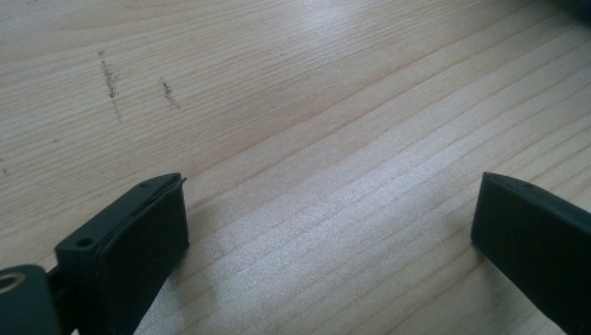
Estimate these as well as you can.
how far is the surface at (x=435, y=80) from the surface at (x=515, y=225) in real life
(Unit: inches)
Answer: 2.9 inches
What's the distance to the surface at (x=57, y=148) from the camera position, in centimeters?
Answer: 11.4 centimeters
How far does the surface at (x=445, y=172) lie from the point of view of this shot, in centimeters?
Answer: 10.7 centimeters
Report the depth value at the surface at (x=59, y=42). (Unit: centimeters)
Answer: 13.9 centimeters
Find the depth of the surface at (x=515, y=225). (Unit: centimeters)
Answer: 7.2 centimeters
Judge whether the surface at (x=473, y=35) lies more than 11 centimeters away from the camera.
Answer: yes
